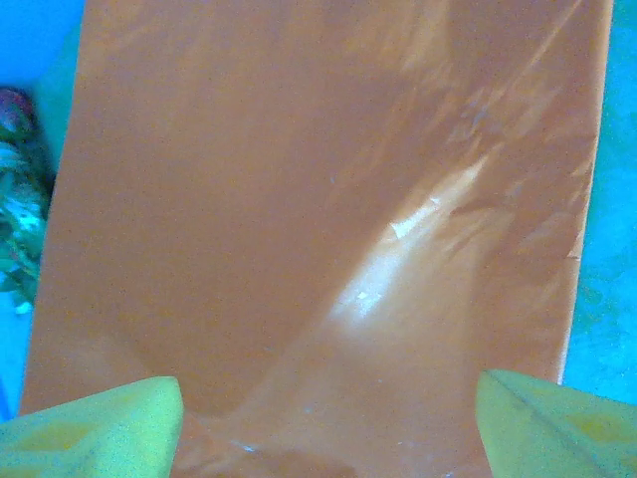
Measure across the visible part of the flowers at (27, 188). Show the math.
Real size ≈ 28.1 cm
Edge pixels: (27, 93), (27, 313)
Size in pixels = 313 - 93 = 220 px
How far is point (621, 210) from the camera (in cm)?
17.8
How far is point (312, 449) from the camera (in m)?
0.288
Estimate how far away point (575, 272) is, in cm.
19.1
